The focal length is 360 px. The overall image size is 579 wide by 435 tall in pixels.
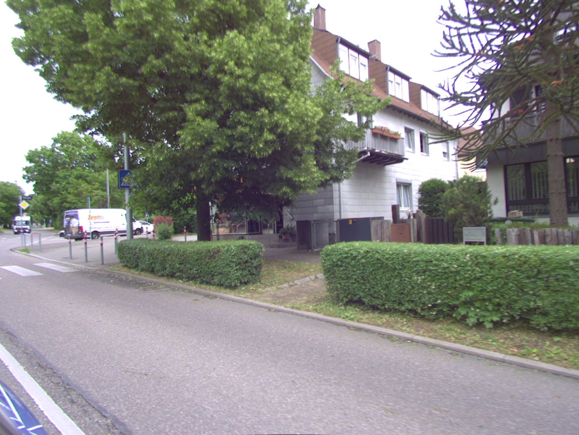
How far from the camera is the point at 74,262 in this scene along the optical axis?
13898 millimetres

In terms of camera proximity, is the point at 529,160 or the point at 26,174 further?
the point at 26,174

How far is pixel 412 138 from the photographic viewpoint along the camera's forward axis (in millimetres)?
20307

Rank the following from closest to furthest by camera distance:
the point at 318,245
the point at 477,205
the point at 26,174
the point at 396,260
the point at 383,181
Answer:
1. the point at 396,260
2. the point at 477,205
3. the point at 318,245
4. the point at 383,181
5. the point at 26,174

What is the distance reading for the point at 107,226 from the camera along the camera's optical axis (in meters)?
30.2

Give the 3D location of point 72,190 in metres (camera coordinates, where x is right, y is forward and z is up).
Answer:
(-29.57, 49.34, 3.54)

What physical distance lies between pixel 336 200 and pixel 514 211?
20.4 feet

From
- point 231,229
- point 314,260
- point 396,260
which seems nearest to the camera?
point 396,260

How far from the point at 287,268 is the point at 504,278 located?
19.1 ft

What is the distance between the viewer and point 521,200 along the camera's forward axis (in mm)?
12353

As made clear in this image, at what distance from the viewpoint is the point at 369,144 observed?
14.8 m

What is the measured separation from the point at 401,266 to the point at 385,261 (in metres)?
0.23

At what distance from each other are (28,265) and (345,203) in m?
12.4

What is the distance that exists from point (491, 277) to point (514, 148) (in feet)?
30.8

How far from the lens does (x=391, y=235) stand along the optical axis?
37.5 ft

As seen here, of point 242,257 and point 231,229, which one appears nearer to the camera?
point 242,257

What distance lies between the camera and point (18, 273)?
1125cm

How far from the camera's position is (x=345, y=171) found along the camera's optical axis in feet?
38.6

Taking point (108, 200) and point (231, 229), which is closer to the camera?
point (231, 229)

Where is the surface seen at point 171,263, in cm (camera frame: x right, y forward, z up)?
(-282, 869, -107)

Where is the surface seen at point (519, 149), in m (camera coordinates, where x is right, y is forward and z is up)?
(6.95, 10.87, 1.99)

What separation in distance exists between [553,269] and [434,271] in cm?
126

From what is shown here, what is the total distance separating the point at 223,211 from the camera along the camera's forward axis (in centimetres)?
978
